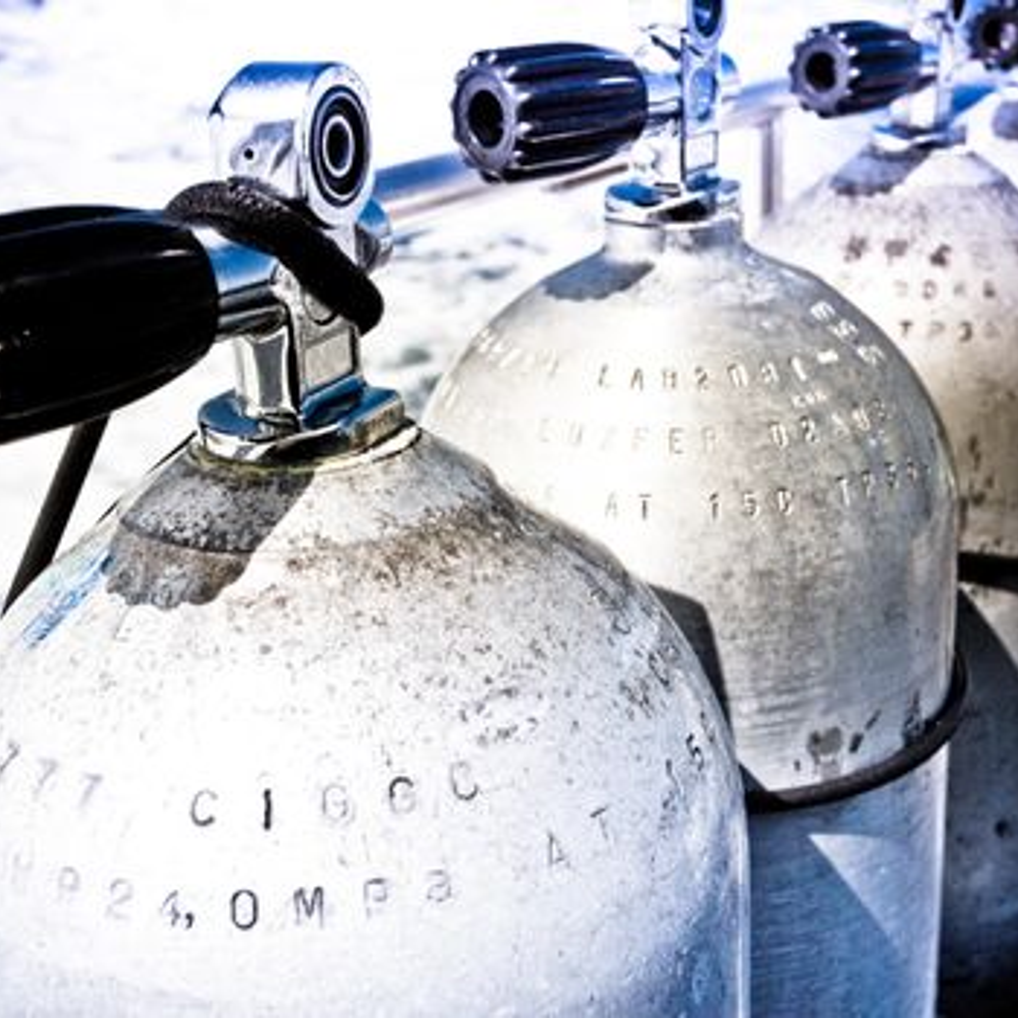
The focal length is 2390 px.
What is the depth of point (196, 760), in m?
0.521
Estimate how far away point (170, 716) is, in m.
0.526
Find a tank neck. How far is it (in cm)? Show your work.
Location: (673, 234)
Endpoints: (606, 239), (740, 225)
Size in the image = √((740 - 606)² + (239 - 225)²) = 135 px
True size ≈ 4.1 cm
Distance from the camera = focal length · true size / size in the image = 2390 · 4.1 / 135 = 72.6 cm
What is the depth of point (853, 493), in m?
0.696
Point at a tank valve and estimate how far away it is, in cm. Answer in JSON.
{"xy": [164, 286], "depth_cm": 51.5}
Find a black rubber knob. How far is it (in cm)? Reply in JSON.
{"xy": [42, 318], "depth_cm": 49.1}
